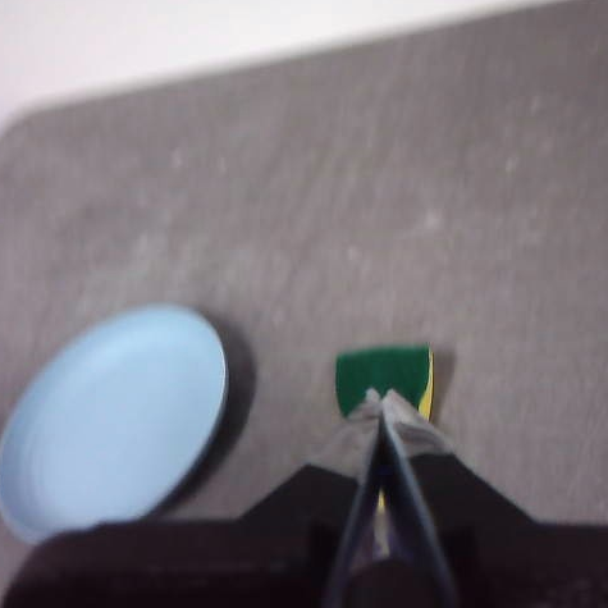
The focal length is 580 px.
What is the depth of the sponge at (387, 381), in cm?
39.5
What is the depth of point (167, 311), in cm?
50.6
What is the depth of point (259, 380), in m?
0.46
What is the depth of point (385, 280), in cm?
47.7
